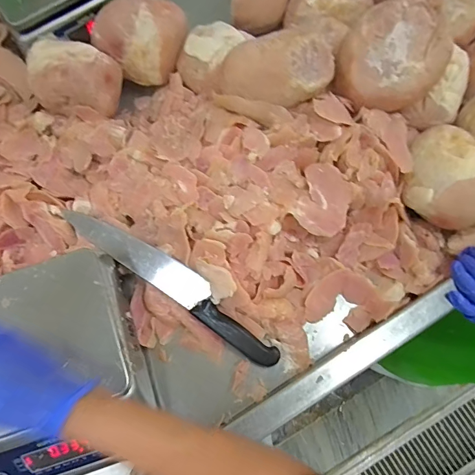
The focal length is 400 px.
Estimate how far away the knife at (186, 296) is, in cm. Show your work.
Edge pixels: (65, 209), (277, 364)
Real size across the view ≈ 37.5 cm
Size in pixels = √((277 − 65)² + (364 − 209)²) = 263 px
Distance = focal length × real size ÷ size in pixels = 400 × 37.5 ÷ 263 = 57.0 cm
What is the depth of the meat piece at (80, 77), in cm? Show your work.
Edge pixels: (27, 77), (123, 77)
Real size across the view ≈ 14.8 cm
Size in pixels = 123 − 27 = 96 px
Distance = focal length × real size ÷ size in pixels = 400 × 14.8 ÷ 96 = 61.7 cm
